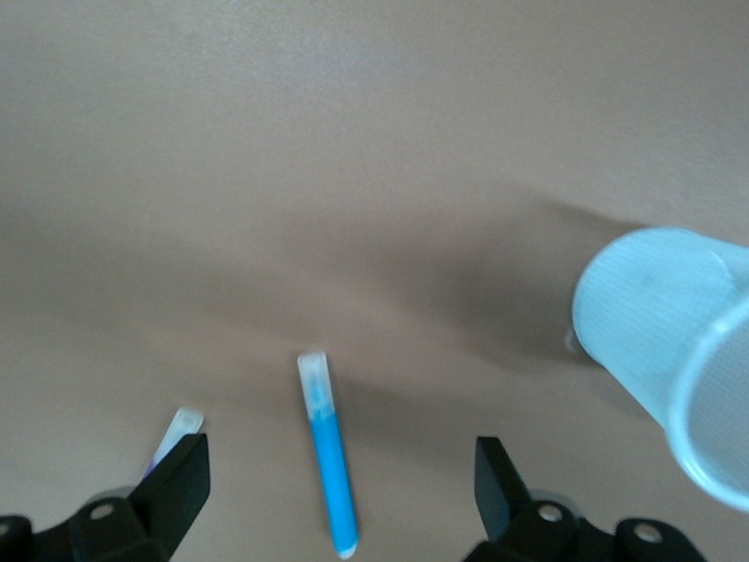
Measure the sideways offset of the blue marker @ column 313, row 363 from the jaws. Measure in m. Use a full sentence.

Taken left-right from the claw, the blue marker @ column 313, row 363 is located 0.022 m to the left.

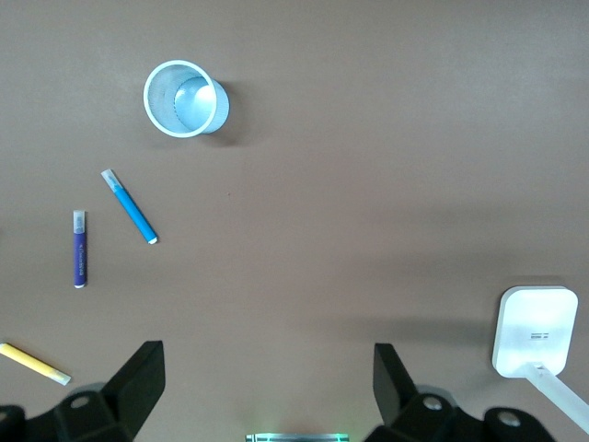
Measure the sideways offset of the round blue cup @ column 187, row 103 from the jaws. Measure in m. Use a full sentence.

Taken left-right from the claw, the round blue cup @ column 187, row 103 is located 0.145 m to the left.

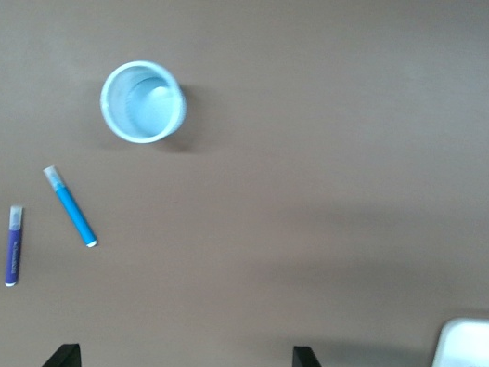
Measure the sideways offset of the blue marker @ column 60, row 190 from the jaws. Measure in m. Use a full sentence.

Taken left-right from the claw, the blue marker @ column 60, row 190 is located 0.212 m to the left.

